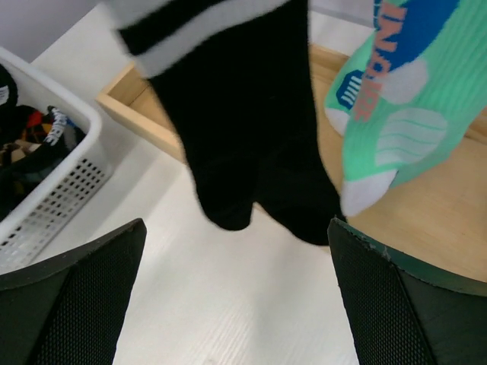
Looking at this photo, which side of the black sock at (232, 85) holds the mint sock at (423, 90), left or right?
Answer: Right
Is pulling the black sock at (232, 85) to the right in the photo a way to move it away from the mint sock at (423, 90)?
Answer: No
Would nudging the camera leftward bring the basket at (44, 212) closer to the middle of the view?
Answer: Yes
